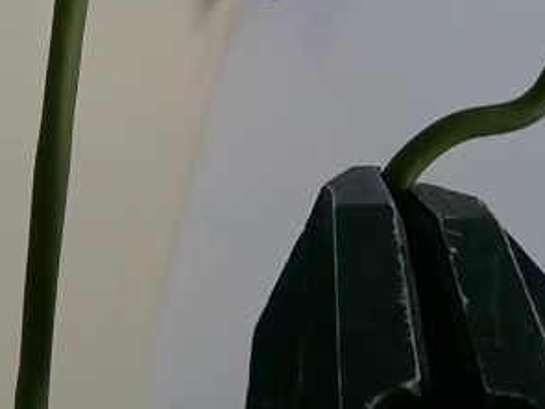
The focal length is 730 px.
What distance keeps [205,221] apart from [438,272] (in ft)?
2.07

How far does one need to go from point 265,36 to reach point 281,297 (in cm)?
62.1

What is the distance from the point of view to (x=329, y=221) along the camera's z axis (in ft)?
0.25

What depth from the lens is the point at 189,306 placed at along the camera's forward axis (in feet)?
2.31

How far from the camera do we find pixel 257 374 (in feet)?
0.22

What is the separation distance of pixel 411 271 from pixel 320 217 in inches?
0.50

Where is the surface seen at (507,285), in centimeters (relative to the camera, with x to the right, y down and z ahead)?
(2.2, 0.8, 6.7)

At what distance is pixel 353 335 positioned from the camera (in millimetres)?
63

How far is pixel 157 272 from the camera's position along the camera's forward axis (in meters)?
0.70

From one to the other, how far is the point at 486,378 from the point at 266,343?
0.066ft

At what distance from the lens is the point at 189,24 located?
56.2 cm

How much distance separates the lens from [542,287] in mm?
67

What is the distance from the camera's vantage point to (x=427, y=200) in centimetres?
7.9

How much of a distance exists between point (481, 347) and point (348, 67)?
618mm

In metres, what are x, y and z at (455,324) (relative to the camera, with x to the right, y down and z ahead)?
(0.017, 0.011, 0.065)

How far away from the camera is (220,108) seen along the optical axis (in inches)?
27.01

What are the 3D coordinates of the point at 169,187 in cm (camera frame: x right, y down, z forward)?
(-8.9, -1.6, 66.1)
